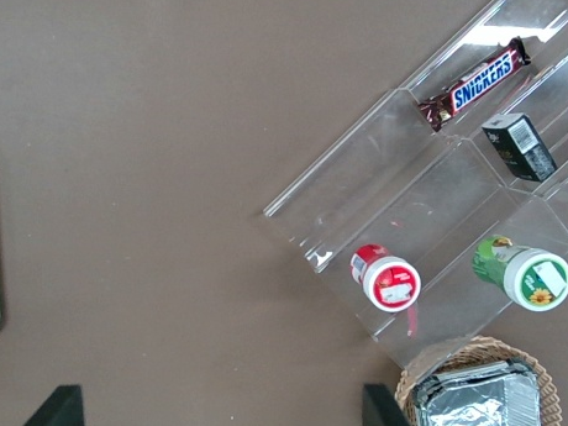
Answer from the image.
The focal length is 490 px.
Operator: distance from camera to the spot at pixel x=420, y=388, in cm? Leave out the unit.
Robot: 59.0
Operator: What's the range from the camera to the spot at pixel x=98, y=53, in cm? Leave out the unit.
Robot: 57.8
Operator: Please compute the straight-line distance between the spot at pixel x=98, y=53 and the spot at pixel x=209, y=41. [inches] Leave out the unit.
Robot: 5.3
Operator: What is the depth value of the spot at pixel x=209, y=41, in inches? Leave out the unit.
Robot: 23.0
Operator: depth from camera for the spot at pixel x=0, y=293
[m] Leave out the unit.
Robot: 0.614
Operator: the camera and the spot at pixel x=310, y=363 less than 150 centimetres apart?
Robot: yes
